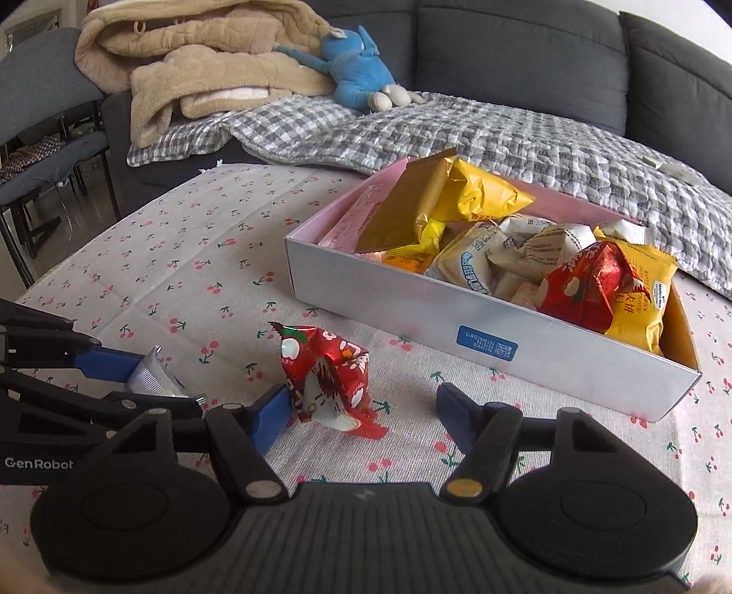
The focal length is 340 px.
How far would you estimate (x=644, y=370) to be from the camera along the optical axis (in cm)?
12.5

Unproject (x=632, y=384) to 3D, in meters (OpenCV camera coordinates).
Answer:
(0.140, 0.038, 0.133)

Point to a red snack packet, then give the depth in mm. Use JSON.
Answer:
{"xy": [329, 379], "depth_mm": 135}

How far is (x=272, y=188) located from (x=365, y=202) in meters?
0.221

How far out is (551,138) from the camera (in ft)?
1.179

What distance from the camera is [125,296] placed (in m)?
0.242

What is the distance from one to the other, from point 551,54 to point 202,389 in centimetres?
92.1

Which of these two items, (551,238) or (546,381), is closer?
(546,381)

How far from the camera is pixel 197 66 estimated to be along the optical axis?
521 millimetres

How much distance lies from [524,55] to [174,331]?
881 millimetres

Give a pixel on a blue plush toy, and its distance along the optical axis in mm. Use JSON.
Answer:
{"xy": [361, 64], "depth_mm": 597}

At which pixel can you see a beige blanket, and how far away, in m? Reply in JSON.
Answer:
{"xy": [192, 69], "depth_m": 0.515}

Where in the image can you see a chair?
(47,72)

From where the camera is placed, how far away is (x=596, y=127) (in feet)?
1.772

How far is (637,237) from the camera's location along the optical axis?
19.5 centimetres

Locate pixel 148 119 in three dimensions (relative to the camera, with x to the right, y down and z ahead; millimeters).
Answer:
(-454, -403, 528)

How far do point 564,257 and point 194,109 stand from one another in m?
0.725

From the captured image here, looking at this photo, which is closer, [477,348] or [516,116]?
[477,348]

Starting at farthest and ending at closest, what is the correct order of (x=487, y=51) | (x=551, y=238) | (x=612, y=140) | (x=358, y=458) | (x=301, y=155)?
(x=487, y=51) → (x=612, y=140) → (x=301, y=155) → (x=551, y=238) → (x=358, y=458)

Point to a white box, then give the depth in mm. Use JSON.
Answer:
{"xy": [457, 320], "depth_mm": 166}

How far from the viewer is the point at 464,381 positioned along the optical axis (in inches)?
6.69

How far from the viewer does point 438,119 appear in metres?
0.423
